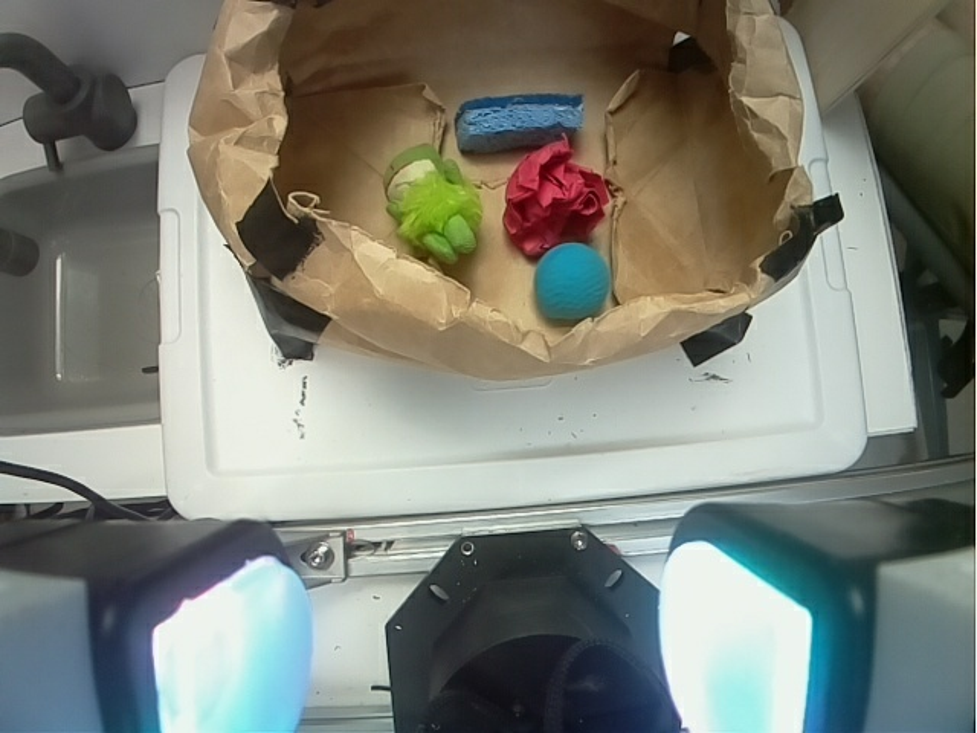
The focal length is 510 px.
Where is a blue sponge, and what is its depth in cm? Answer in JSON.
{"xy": [518, 122], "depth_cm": 27.2}
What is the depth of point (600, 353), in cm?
17.3
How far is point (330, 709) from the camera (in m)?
0.277
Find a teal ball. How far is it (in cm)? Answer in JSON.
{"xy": [573, 280], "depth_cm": 26.5}
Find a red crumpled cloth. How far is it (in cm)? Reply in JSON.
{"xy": [553, 197], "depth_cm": 25.5}
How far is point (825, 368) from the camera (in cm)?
28.6
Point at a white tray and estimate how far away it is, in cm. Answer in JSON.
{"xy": [506, 426], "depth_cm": 28.9}
